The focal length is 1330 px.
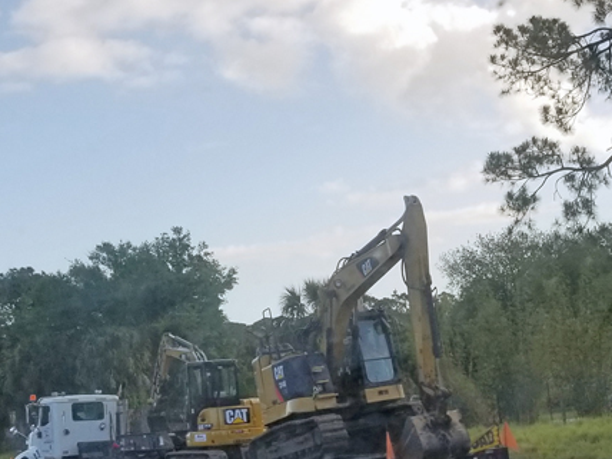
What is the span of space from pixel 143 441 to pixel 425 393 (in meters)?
8.45

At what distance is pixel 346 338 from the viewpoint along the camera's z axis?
23405 millimetres

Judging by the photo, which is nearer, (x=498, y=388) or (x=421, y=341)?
(x=421, y=341)

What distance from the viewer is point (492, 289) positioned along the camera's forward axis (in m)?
37.9

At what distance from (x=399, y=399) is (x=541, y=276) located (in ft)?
30.2

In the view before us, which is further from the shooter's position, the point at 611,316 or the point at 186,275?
the point at 186,275

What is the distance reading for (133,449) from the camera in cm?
2836

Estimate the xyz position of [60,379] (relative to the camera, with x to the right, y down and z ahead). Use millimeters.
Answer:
(-9811, 6011, 52521)

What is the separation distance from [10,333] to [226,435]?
3259 centimetres

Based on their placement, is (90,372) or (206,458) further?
(90,372)

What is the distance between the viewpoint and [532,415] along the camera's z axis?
1216 inches

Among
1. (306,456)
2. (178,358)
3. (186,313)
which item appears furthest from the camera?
(186,313)

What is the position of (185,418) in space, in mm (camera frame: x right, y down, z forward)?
(-2563, 4004, 27952)

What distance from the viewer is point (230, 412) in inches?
1019

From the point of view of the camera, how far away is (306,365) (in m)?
23.4

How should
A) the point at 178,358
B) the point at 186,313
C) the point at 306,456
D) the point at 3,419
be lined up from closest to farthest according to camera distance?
the point at 306,456, the point at 178,358, the point at 186,313, the point at 3,419

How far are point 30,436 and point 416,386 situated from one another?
12.8 meters

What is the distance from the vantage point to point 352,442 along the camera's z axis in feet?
73.3

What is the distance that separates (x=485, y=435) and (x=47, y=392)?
112 feet

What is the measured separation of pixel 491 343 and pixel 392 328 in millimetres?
9399

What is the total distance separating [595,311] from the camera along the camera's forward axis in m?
31.0

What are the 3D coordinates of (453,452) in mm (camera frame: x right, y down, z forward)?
(2329, 3521, 21010)

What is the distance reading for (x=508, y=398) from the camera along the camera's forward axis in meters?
31.7
